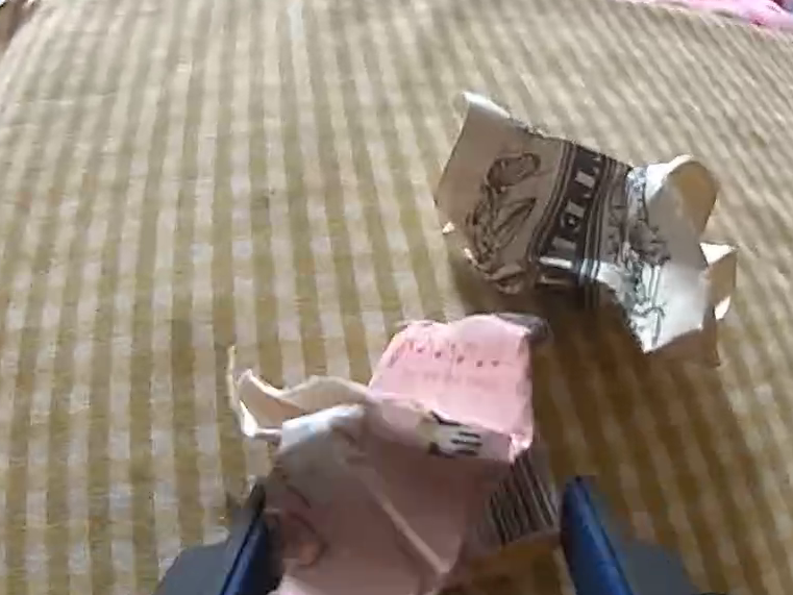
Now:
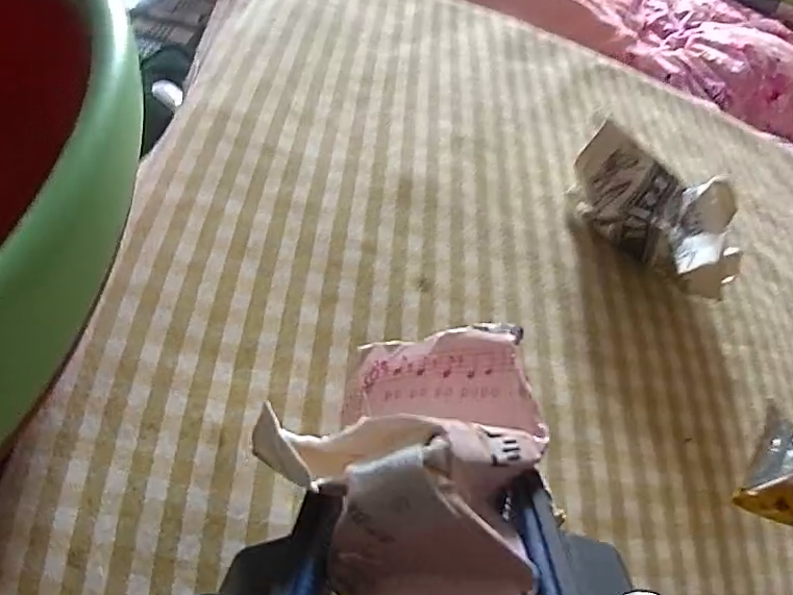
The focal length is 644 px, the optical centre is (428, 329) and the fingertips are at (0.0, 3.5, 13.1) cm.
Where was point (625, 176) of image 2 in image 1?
[524, 193]
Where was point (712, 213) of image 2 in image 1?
[678, 226]
